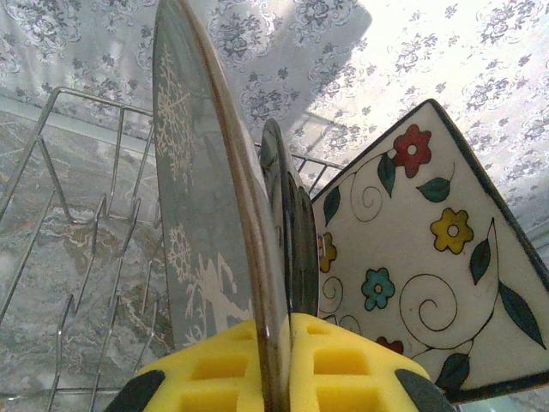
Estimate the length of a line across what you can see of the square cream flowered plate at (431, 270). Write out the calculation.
Actual span ≈ 22.4 cm
Edge pixels: (352, 163), (499, 394)
Apparent span = sqrt((499 - 352)^2 + (394 - 163)^2) = 274 px
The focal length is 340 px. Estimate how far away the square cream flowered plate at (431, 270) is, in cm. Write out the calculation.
Depth = focal length * actual span / apparent span = 340 * 22.4 / 274 = 27.8 cm
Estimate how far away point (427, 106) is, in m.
0.284
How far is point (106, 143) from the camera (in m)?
0.388
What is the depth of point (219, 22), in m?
0.325
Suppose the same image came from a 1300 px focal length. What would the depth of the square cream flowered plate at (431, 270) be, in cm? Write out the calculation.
Depth = focal length * actual span / apparent span = 1300 * 22.4 / 274 = 106.3 cm
